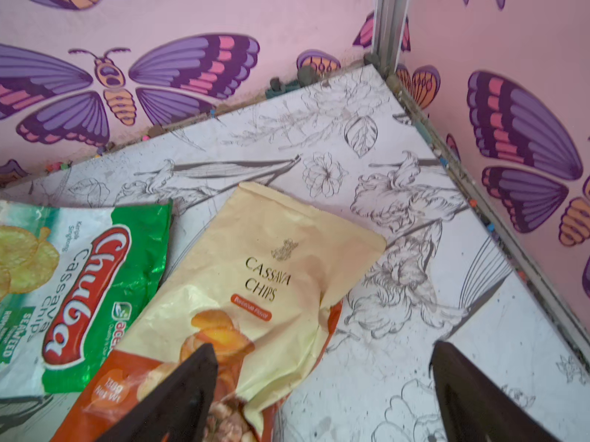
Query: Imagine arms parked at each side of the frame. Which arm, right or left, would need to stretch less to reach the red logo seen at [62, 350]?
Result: left
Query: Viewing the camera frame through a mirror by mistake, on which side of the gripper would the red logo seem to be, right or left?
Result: right
